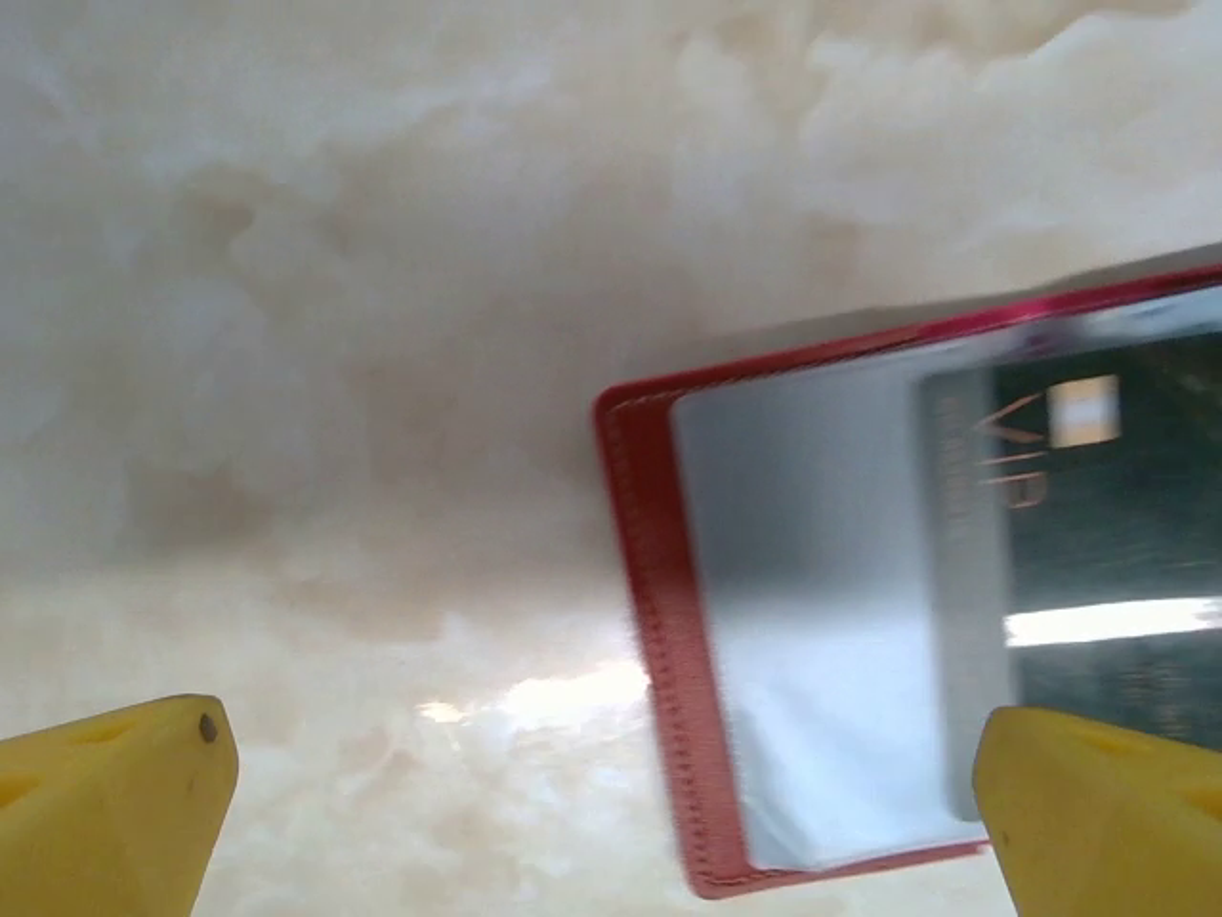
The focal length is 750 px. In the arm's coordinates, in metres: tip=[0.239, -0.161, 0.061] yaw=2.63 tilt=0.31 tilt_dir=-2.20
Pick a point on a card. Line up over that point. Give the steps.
Card: at (1116, 507)
Spot straight below the gripper: (594, 604)
Error right in the picture ~ 0.093 m
Error up in the picture ~ 0.021 m
Picture right, in the arm's axes = (cos(yaw), sin(yaw)) = (cos(2.63), sin(2.63)) = (-0.872, 0.490)
Picture up, in the arm's axes = (-sin(yaw), cos(yaw)) = (-0.490, -0.872)
Move = error right * picture right + error up * picture up = 0.093 * (-0.872, 0.490) + 0.021 * (-0.490, -0.872) = (-0.091, 0.027) m
Goal = tip + move = (0.239, -0.161) + (-0.091, 0.027) = (0.148, -0.134) m
Length of the move = sqrt((-0.091)**2 + 0.027**2) = 0.095 m
Lined up already (within 0.02 m)? 0.095 >= 0.02, so no
